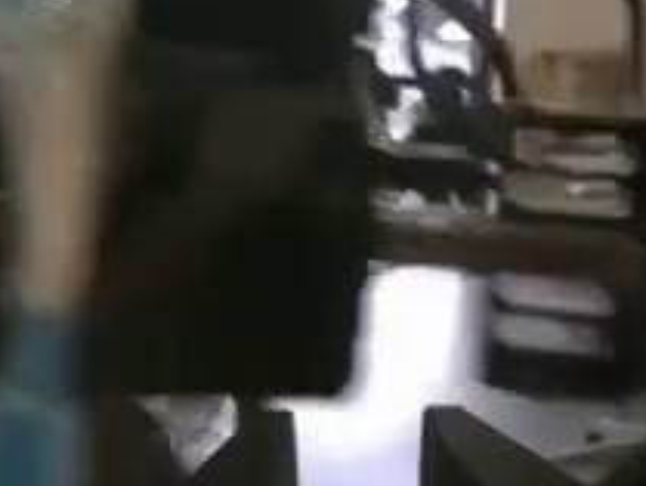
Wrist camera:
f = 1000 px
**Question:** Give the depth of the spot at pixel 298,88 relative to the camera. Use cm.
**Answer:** 18.3

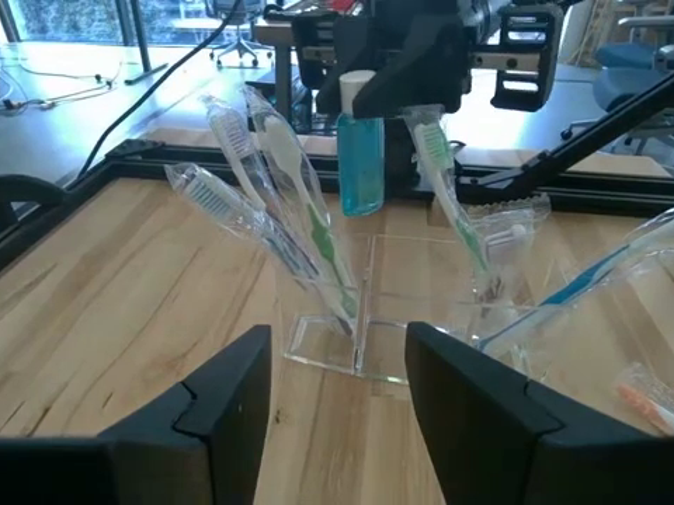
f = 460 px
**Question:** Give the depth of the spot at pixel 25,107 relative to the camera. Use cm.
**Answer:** 344.8

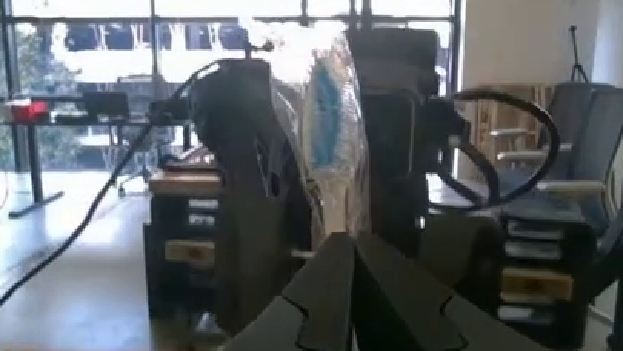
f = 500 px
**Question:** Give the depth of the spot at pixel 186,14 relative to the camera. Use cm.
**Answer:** 413.4

